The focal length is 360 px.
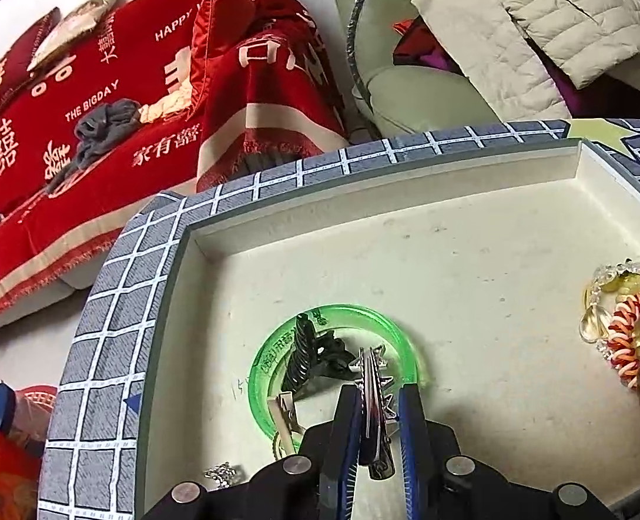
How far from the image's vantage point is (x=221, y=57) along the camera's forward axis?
2.414 ft

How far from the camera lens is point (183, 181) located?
828 mm

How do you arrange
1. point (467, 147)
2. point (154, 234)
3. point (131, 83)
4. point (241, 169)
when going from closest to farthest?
1. point (467, 147)
2. point (154, 234)
3. point (241, 169)
4. point (131, 83)

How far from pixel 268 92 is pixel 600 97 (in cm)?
63.3

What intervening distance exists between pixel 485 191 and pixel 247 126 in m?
0.612

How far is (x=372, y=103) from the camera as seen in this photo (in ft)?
2.088

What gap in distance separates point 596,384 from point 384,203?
166mm

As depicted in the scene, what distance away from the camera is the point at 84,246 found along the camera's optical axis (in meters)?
0.924

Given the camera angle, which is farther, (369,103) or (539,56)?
(369,103)

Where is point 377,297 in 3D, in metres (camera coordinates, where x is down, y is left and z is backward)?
(0.019, -0.030, -0.188)

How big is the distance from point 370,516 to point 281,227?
0.179 meters

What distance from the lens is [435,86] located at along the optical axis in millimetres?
554

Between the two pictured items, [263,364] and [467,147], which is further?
[467,147]

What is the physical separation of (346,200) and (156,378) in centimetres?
15.3

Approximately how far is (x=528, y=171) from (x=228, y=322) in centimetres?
22.2

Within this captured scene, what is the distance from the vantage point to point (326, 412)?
14.9 centimetres

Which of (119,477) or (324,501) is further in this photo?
(119,477)

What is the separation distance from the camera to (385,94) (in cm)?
60.8

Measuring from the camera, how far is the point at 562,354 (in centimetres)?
13.4

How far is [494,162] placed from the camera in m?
0.216

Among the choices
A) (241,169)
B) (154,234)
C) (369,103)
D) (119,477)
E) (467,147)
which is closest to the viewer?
(119,477)

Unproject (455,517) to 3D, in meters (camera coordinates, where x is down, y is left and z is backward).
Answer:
(0.053, -0.026, -0.057)

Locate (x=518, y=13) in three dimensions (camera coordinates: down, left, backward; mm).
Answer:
(-421, -294, -428)
